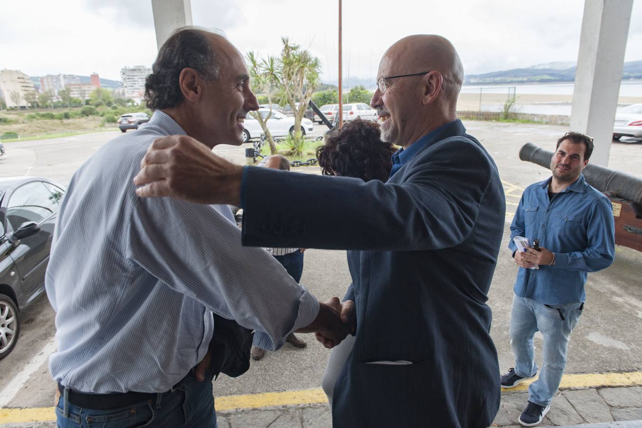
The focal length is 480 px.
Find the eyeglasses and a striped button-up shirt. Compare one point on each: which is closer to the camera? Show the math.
Eyeglasses: at (384, 79), depth ≈ 98.5 cm
Striped button-up shirt: at (153, 279), depth ≈ 87.7 cm
Depths: 87.7 < 98.5
Closer: striped button-up shirt
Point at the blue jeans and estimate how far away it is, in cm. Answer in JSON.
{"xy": [151, 411], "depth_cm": 93.6}
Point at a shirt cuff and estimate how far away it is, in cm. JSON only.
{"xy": [298, 323], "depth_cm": 90.5}
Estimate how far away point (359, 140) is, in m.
1.936
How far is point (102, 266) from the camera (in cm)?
83.5
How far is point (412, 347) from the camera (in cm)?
86.4
